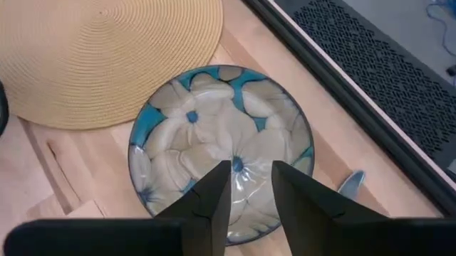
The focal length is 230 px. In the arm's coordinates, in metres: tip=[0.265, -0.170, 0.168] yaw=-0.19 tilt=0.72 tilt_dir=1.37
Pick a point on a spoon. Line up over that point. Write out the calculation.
Spoon: pixel (350, 183)
Going straight down, the gripper lands at: (236, 197)
Offset right in the image: about 0.140 m
Offset up in the image: about 0.017 m
Image right, in the arm's axes = (cos(yaw), sin(yaw)) = (cos(-0.19), sin(-0.19)) = (0.982, -0.189)
Image up, in the arm's axes = (-sin(yaw), cos(yaw)) = (0.189, 0.982)
Move = offset right * image right + offset up * image up = 0.140 * (0.982, -0.189) + 0.017 * (0.189, 0.982) = (0.141, -0.010) m
Goal = tip + move = (0.265, -0.170) + (0.141, -0.010) = (0.406, -0.180) m
Distance to move = sqrt(0.141^2 + (-0.010)^2) = 0.141 m
Already lined up (within 0.02 m)? 0.141 >= 0.02, so no
